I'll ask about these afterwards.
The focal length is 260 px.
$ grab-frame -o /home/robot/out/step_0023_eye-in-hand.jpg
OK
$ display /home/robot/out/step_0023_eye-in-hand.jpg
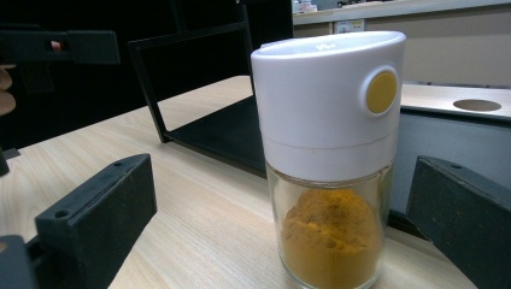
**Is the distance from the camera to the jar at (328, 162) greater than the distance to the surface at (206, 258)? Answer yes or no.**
no

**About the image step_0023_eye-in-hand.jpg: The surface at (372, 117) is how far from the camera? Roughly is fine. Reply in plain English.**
Somewhere near 10 centimetres.

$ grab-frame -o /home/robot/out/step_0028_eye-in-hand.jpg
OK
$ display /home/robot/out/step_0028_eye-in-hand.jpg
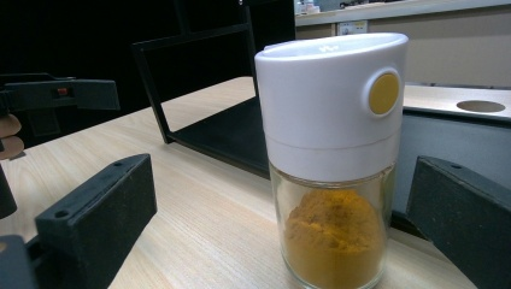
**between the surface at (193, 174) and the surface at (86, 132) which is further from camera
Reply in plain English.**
The surface at (86, 132) sits farther back.

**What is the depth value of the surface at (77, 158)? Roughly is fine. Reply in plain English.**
39 centimetres or so.

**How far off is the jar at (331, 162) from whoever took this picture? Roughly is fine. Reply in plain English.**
Approximately 11 centimetres.

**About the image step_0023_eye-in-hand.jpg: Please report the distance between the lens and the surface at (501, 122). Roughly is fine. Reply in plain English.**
Maybe 29 centimetres.

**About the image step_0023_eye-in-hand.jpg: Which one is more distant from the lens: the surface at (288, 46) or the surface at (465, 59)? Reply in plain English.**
I'd go with the surface at (465, 59).

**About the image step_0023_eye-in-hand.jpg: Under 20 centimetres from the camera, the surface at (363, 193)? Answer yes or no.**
yes

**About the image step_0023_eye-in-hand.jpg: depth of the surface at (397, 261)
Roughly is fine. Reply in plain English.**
The surface at (397, 261) sits about 16 centimetres away.

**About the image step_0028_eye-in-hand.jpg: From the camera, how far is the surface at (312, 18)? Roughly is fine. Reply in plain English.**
Its depth is about 158 centimetres.

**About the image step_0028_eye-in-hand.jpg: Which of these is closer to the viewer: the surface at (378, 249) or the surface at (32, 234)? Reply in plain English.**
The surface at (378, 249) is closer to the camera.

